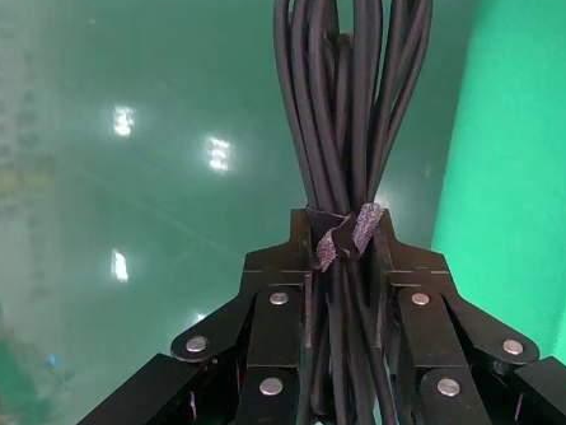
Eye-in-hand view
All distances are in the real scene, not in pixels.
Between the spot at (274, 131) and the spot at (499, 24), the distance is 22.4 centimeters.
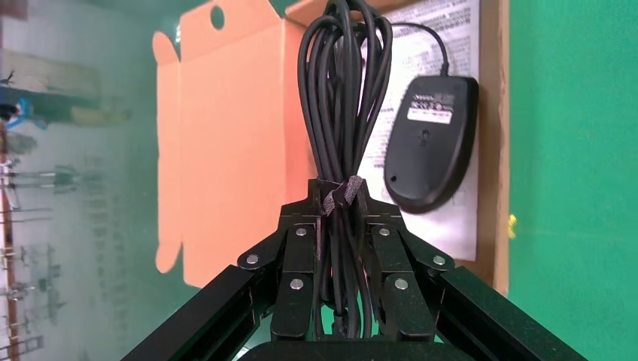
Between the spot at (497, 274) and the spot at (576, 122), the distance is 10.7 centimeters.
